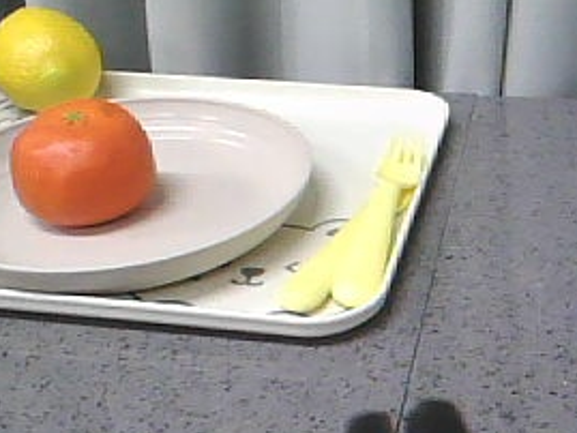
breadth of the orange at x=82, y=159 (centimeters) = 6.8
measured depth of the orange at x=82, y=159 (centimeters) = 51.5
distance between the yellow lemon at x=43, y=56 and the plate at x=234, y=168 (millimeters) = 141
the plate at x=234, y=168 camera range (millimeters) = 611
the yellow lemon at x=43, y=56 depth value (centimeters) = 64.1
